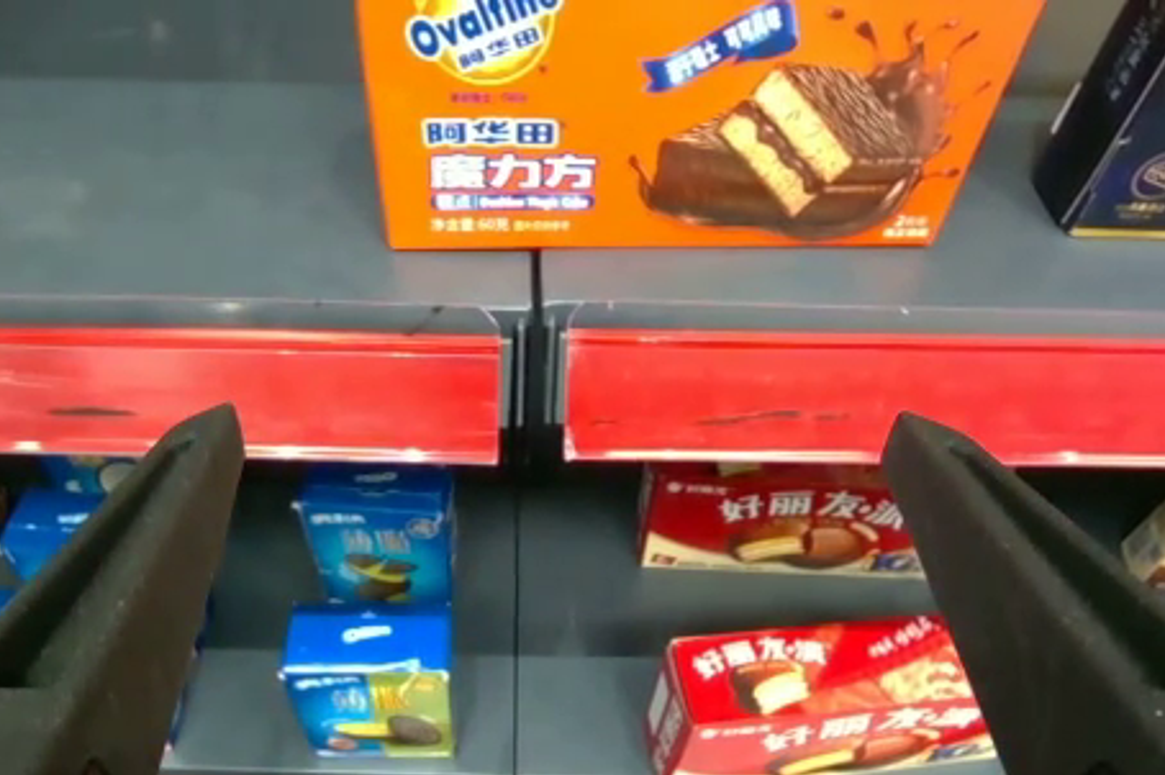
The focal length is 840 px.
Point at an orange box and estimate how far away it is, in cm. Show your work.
Pixel: (704, 116)
Edge pixels: (370, 125), (986, 125)
Size in pixels = 986 - 370 = 616 px
Physical size ≈ 17.1 cm
Depth = focal length · physical size / size in pixels = 840 · 17.1 / 616 = 23.3 cm
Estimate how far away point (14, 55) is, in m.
0.355
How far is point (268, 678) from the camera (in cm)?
56.7
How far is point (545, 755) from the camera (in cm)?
53.5
